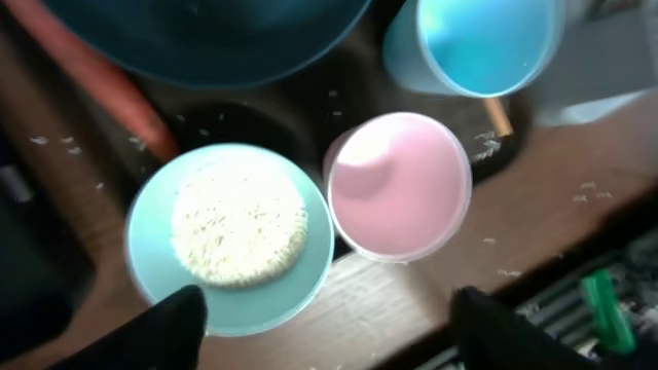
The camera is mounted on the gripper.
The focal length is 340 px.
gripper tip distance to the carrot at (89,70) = 19.6 centimeters
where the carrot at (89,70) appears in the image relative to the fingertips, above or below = above
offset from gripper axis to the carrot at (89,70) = left: 13.9 centimeters and up: 4.8 centimeters
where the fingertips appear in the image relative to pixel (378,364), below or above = above
